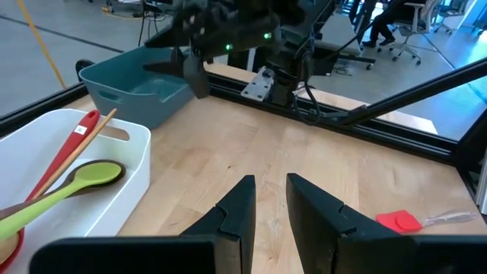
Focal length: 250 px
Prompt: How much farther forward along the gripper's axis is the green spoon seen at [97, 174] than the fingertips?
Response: roughly 17.1 centimeters

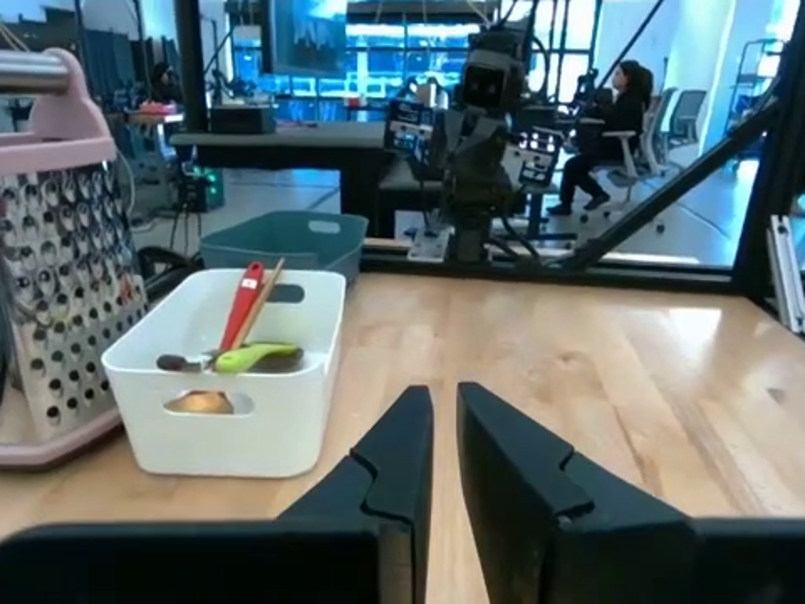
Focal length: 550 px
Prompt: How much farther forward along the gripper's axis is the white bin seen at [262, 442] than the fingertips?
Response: roughly 19.5 centimeters

